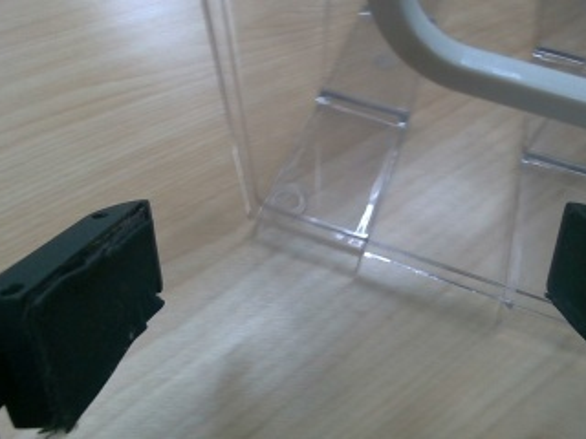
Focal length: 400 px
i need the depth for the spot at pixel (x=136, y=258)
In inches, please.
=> Maybe 3.3 inches.
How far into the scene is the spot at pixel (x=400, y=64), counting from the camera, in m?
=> Looks like 0.211 metres.
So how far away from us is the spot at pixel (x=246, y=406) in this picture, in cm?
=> Depth: 13.1 centimetres.
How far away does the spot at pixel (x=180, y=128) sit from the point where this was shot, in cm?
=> About 19.2 centimetres.
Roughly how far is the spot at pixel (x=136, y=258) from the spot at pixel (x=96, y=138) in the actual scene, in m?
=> My estimate is 0.131 metres.
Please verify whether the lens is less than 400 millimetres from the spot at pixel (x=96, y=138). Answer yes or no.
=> Yes
